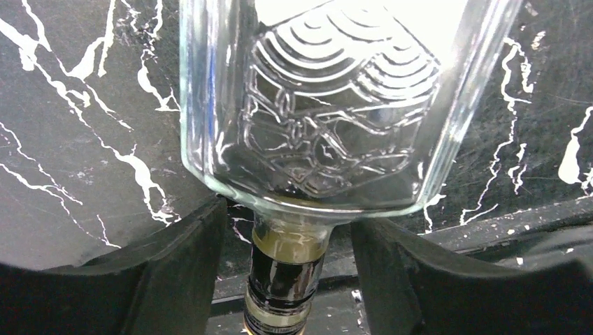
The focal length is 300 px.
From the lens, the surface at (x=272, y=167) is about 9.2 cm away.
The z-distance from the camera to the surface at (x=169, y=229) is 10.3 cm.
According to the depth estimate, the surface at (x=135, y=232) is 15.9 cm from the camera.
